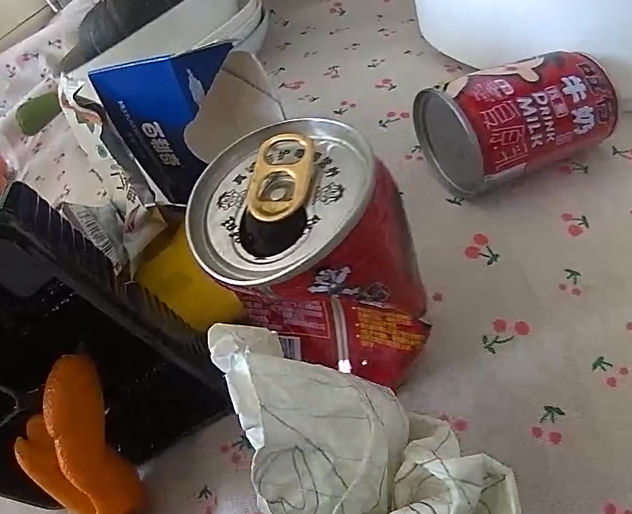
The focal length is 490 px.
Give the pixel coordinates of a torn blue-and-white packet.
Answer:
(162, 116)

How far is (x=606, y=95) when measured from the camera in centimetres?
18.4

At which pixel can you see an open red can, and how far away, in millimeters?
[317, 259], 103 millimeters

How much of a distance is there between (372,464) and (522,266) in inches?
4.96

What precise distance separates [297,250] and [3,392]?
111mm

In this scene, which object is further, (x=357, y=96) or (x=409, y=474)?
(x=357, y=96)

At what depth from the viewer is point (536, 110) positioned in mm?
179

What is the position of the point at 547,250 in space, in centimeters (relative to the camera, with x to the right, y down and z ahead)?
(9.2, -0.6, 18.1)

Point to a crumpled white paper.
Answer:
[384,489]

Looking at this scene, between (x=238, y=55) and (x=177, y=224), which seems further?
(x=177, y=224)

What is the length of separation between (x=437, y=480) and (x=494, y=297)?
10.8 cm

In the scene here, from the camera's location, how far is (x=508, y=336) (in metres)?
0.161

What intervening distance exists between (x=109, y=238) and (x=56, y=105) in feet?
0.696

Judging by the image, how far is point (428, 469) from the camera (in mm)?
80

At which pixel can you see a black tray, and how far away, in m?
(12, 339), 0.124 m

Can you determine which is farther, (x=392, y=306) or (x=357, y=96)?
(x=357, y=96)

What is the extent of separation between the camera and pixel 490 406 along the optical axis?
145 millimetres

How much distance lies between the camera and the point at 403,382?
0.158m

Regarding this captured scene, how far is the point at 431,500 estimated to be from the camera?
0.075 meters

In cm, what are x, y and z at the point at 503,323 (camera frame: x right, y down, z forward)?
(6.7, 2.2, 16.5)

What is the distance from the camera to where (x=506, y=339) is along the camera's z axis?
0.524ft
